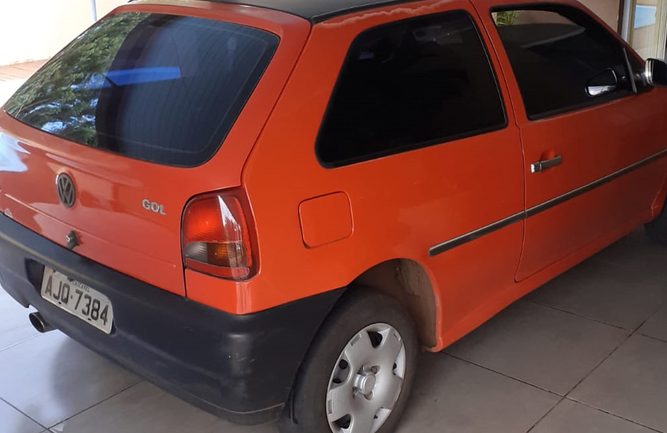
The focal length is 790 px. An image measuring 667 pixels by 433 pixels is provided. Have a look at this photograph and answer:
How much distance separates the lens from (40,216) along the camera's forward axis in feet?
8.50

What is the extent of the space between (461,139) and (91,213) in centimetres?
123

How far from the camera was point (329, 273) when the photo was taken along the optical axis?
2.29 m

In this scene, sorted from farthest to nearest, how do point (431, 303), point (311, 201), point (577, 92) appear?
1. point (577, 92)
2. point (431, 303)
3. point (311, 201)

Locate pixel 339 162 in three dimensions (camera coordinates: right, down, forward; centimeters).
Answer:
(2, -16, 231)

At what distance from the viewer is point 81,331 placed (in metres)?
2.54

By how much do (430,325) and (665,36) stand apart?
679cm

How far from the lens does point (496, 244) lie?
9.51 ft

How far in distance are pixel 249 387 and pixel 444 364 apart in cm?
125

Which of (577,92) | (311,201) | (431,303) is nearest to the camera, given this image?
(311,201)

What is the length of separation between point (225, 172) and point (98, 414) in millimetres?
1299

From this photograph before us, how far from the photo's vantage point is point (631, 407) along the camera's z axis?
2939 millimetres

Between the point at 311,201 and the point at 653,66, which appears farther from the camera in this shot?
the point at 653,66

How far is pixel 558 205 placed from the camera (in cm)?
316

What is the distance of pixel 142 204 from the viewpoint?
2235 millimetres

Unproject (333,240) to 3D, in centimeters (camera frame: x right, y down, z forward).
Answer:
(0, 7, 228)

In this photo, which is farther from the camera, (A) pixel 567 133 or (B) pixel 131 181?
(A) pixel 567 133

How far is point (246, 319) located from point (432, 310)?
2.81 feet

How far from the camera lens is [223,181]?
2.11m

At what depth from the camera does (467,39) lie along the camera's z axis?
2794mm

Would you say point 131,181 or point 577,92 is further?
point 577,92

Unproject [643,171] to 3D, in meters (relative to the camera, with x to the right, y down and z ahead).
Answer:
(1.45, -0.21, 3.73)

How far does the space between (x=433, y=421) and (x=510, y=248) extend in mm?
699
